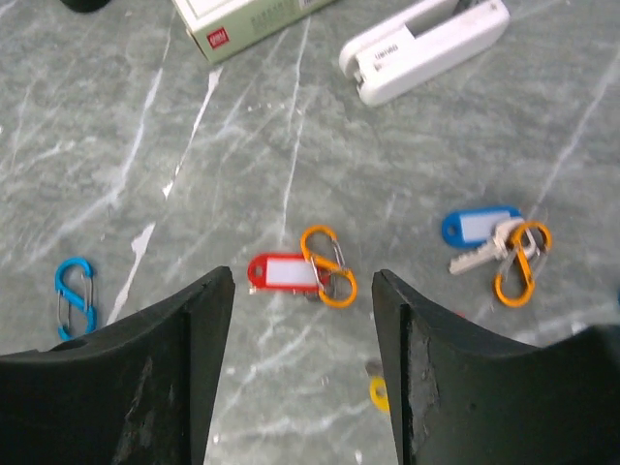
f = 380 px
How far is it, along the gripper's heading, from the fingertips to the blue S-shaped clip seen at (82, 302)? No need to be exact. 3 cm
Where's the blue S-shaped clip seen at (82, 302) relative to the claw, left or right? left
